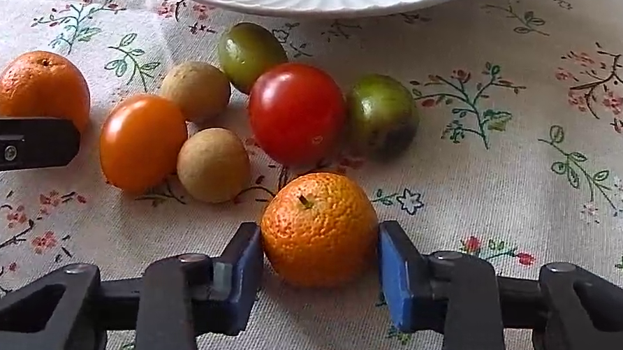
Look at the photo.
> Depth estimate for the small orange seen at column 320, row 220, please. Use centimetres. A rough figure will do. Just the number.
15
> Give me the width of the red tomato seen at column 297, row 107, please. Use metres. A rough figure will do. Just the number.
0.03
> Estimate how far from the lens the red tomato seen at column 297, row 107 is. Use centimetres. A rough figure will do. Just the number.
18
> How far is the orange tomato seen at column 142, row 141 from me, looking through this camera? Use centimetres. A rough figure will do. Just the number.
18
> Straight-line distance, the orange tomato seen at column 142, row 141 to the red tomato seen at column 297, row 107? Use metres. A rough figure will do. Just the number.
0.06
